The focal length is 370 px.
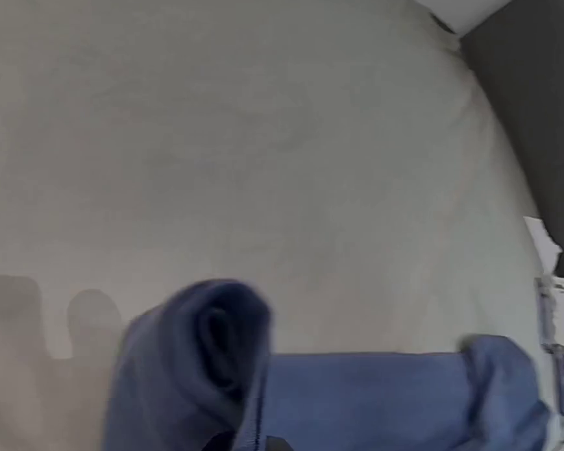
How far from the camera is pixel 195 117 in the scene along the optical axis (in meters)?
0.301

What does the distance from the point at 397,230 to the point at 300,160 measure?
14.2 cm

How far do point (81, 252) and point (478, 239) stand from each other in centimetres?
56.8

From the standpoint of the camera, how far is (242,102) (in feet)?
1.130

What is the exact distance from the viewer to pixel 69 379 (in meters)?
0.167

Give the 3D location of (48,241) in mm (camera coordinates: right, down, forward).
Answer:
(-139, 6, 192)

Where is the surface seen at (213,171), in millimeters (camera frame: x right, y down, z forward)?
(-54, -43, 288)

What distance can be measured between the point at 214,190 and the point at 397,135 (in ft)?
1.102

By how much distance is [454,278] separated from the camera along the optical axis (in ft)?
1.495

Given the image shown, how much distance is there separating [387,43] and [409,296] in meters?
0.563

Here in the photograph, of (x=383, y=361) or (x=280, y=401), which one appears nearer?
(x=280, y=401)

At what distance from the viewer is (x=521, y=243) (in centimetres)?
72.5

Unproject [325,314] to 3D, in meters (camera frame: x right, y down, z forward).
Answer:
(0.036, 0.073, 0.297)

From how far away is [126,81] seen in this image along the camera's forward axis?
27.6 centimetres

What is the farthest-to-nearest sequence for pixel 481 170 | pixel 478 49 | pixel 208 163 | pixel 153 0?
pixel 478 49 > pixel 481 170 > pixel 153 0 > pixel 208 163

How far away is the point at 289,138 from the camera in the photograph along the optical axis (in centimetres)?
36.2

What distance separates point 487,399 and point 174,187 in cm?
38.8

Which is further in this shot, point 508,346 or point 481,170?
point 481,170

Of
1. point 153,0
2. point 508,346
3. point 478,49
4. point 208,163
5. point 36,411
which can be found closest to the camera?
point 36,411

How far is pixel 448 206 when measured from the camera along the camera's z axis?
1.723 feet

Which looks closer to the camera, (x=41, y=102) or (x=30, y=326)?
(x=30, y=326)

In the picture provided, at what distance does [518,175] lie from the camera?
953 millimetres

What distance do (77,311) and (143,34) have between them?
0.870 ft
